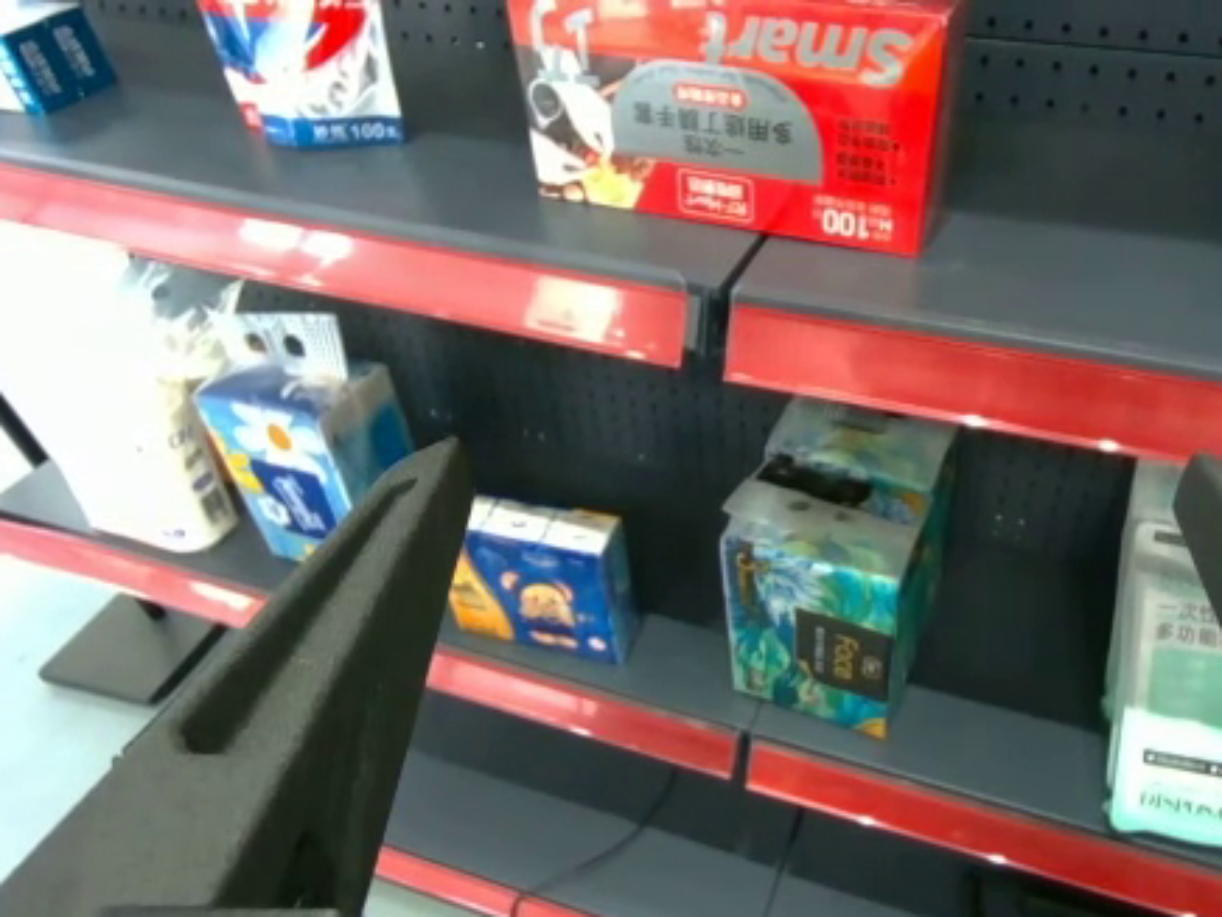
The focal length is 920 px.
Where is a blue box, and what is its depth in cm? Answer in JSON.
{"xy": [309, 433], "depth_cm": 71.2}
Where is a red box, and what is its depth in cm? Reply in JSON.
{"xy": [746, 113], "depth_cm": 47.5}
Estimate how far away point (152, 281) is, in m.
0.724
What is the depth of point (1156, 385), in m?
0.419
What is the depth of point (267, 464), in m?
0.749
